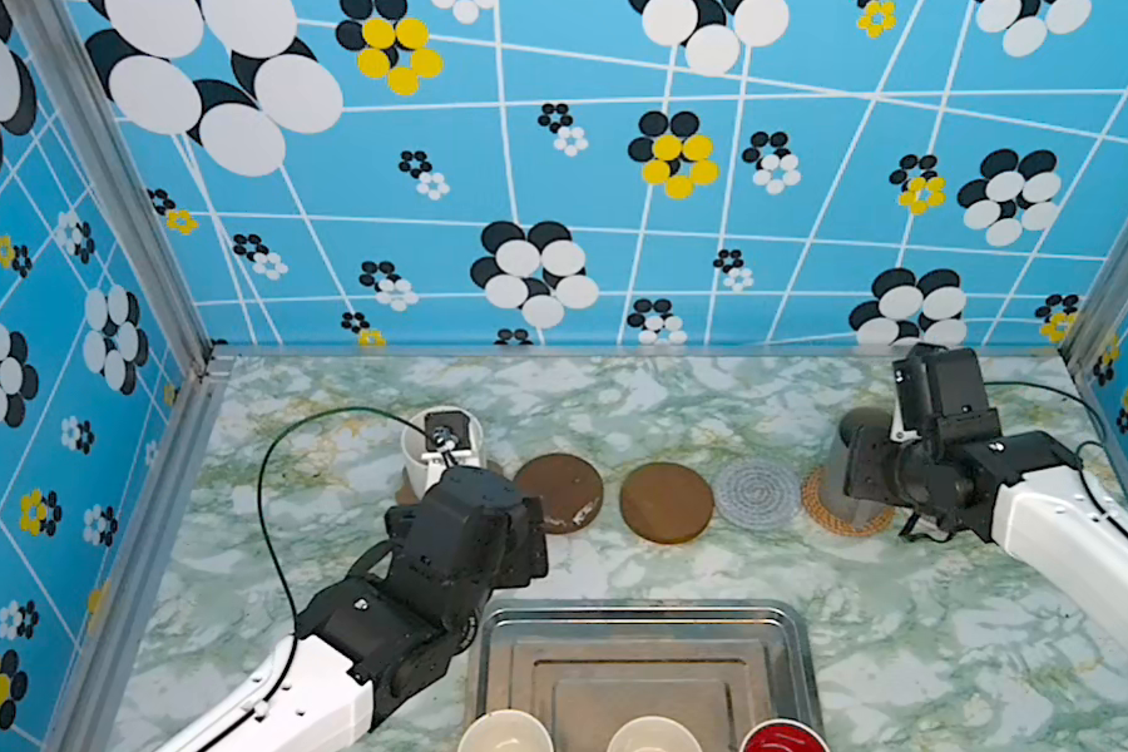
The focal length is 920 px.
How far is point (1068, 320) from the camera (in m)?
1.23
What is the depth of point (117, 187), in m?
1.04
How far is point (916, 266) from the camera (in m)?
1.17
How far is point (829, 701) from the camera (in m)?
0.93
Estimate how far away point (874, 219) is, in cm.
111.7
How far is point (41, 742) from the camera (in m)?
0.94
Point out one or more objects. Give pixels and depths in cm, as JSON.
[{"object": "grey silicone round coaster", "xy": [755, 494], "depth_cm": 107.5}, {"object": "white speckled mug", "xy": [433, 441], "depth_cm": 67.3}]
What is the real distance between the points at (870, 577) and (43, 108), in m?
0.99
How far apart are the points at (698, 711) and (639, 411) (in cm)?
39.3
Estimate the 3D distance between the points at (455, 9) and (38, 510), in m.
0.66
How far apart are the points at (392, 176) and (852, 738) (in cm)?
78.7
